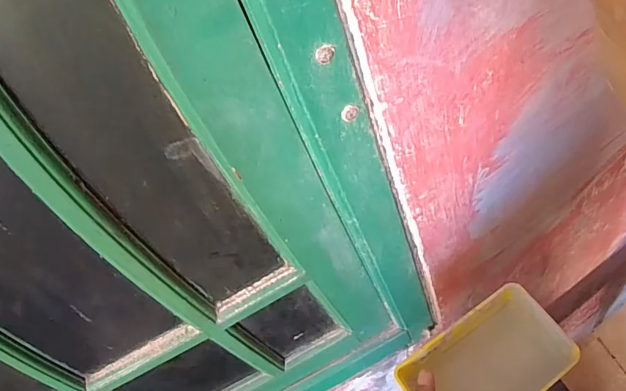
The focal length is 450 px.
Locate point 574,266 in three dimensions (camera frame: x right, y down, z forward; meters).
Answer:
(0.468, 0.136, 0.714)

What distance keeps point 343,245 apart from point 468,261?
0.622ft

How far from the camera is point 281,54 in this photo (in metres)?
0.254

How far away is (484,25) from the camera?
0.289 metres

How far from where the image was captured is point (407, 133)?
1.083ft

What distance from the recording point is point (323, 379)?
581mm

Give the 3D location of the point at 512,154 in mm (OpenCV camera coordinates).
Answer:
(193, -39, 406)

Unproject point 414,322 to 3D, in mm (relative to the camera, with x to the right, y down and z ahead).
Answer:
(128, 167, 562)

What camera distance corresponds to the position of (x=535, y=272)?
2.094 ft

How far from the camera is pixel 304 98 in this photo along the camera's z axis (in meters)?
0.280

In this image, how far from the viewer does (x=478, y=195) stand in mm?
429

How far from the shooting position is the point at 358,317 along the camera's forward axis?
0.522m

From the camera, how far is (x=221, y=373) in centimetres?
50.0
